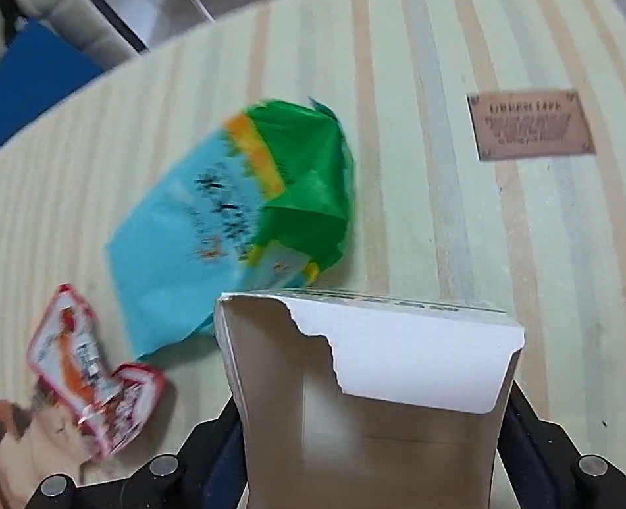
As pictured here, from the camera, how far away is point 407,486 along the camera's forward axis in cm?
9.1

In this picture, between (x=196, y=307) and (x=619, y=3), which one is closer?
(x=196, y=307)

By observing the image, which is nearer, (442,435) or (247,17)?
(442,435)

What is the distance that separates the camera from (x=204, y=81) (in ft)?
0.96

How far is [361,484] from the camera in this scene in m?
0.10

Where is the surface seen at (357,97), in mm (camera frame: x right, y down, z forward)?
(25, -97, 234)

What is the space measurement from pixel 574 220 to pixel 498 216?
0.04 m

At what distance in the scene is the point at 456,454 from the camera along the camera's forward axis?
9.0 centimetres

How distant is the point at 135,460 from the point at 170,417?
0.05 metres

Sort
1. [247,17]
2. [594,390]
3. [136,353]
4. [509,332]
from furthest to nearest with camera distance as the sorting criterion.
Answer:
[247,17] > [136,353] > [594,390] > [509,332]

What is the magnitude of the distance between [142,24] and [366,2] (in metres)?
1.68

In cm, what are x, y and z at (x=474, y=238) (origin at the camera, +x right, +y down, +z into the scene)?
(7.9, -0.8, 18.8)

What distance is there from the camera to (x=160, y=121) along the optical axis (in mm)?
298

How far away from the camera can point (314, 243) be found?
188mm

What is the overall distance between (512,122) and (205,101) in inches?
8.44

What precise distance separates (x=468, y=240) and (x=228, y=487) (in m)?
0.16

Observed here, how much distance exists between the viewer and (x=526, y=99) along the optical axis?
0.644ft

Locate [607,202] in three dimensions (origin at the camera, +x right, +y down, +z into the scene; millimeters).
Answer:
(150, -29, 167)

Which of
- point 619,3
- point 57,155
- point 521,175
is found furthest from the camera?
point 619,3

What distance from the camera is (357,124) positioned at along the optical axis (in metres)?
0.23

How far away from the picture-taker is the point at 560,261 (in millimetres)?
170

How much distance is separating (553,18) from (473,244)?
0.18m

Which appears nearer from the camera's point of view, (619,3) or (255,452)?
(255,452)
